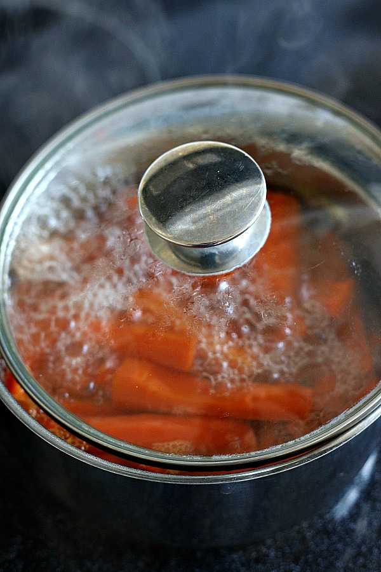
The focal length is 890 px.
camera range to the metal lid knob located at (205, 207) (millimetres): 332
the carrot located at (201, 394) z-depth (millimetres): 340
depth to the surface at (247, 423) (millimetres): 337
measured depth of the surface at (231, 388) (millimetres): 339
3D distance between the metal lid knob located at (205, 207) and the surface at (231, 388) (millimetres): 69
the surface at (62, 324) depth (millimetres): 364
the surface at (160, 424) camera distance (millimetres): 339
